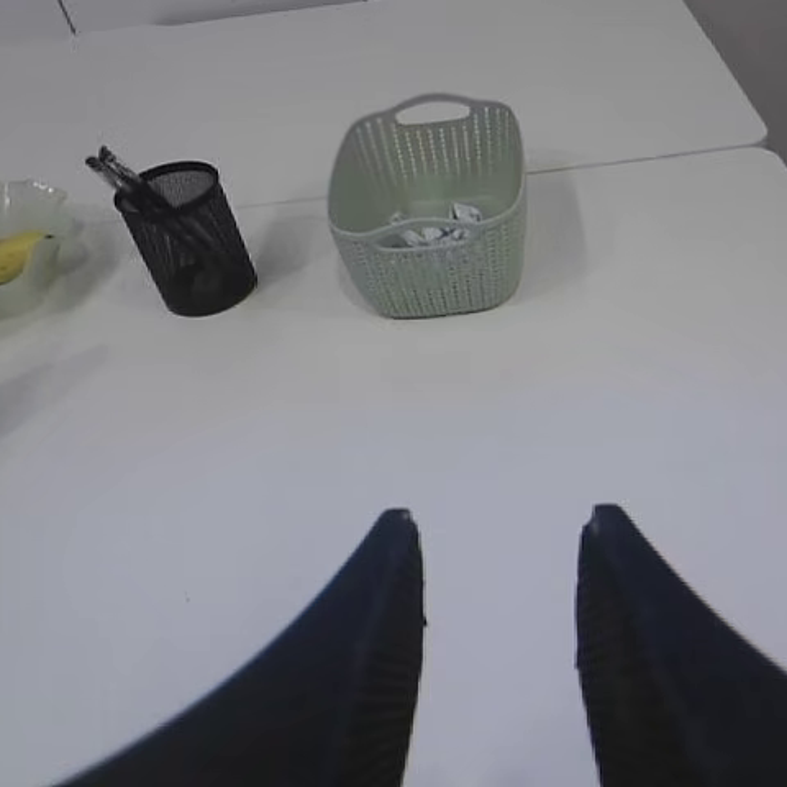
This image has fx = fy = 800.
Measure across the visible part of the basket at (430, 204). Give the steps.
True size ~ 15.7 cm
Opposite edges: (326, 210), (525, 202)
Apparent size = sqrt((525 - 326)**2 + (210 - 202)**2) = 199 px
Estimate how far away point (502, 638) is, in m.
0.435
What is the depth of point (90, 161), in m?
0.630
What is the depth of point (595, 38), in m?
1.012
